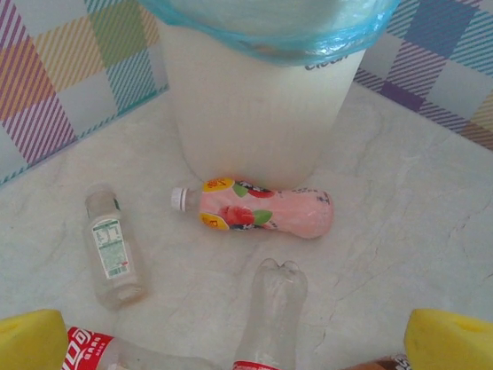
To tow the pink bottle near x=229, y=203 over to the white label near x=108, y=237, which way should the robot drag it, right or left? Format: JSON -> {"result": "left"}
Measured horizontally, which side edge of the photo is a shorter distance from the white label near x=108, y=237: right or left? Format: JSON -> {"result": "left"}
